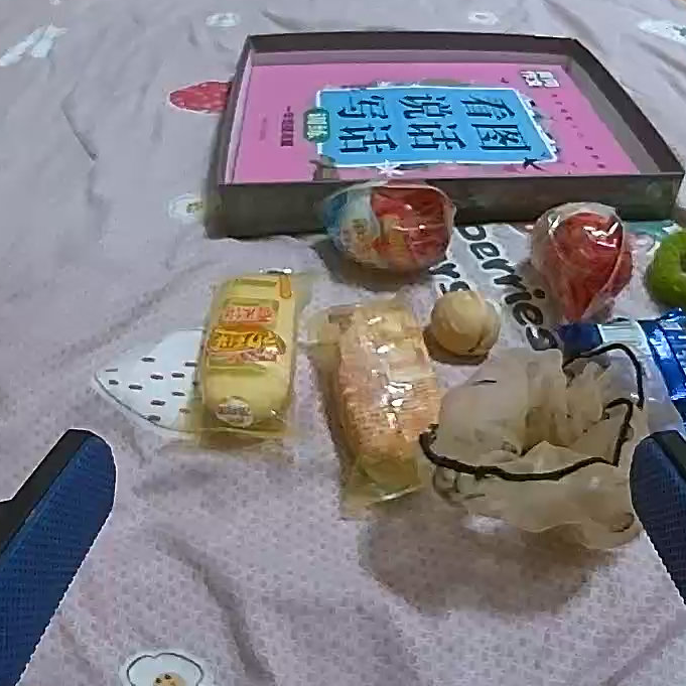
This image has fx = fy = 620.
**Is the left half of the image free of the blue wrapper near [665, 346]?**
yes

**Suppose a tracker confused the two and placed the blue wrapper near [665, 346] at the yellow snack pack near [245, 364]'s location. In the image, is its error toward the left or right?**
left

**If the arm is centered on the yellow snack pack near [245, 364] and needs to be centered on the small walnut-like ball near [463, 327], does it move left or right in the camera view?**
right

